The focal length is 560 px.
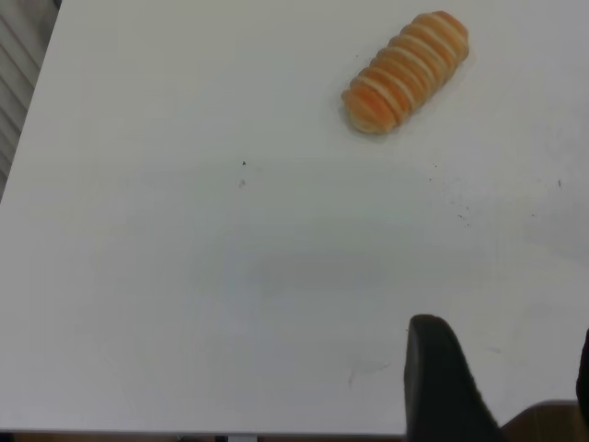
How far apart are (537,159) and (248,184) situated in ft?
0.836

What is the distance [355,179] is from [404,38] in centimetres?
14.0

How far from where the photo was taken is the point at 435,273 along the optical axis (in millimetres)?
455

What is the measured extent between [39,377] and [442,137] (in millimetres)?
391

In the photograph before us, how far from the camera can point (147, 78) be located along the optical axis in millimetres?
559

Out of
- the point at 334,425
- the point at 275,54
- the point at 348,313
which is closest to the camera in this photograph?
the point at 334,425

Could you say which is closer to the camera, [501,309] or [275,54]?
[501,309]

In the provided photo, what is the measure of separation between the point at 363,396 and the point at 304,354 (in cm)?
5.4

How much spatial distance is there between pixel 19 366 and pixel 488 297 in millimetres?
367

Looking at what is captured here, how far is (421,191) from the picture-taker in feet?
1.607

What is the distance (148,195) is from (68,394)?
0.175 meters

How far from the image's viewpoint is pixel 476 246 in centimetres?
46.5

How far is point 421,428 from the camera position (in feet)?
0.272

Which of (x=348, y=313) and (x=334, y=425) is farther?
(x=348, y=313)

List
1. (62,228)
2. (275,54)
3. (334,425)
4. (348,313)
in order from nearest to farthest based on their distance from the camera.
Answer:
(334,425)
(348,313)
(62,228)
(275,54)

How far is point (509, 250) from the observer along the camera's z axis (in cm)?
46.2

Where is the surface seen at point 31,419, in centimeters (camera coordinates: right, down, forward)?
(-19.9, 14.2, 42.2)

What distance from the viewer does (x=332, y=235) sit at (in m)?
0.474

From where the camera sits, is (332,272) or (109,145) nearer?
(332,272)

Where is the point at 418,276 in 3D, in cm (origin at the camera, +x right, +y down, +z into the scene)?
(9.5, 4.0, 45.5)

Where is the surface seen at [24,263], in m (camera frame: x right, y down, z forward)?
(-0.231, 0.030, 0.477)

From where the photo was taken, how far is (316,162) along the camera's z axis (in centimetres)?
50.7

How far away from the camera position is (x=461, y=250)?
463mm
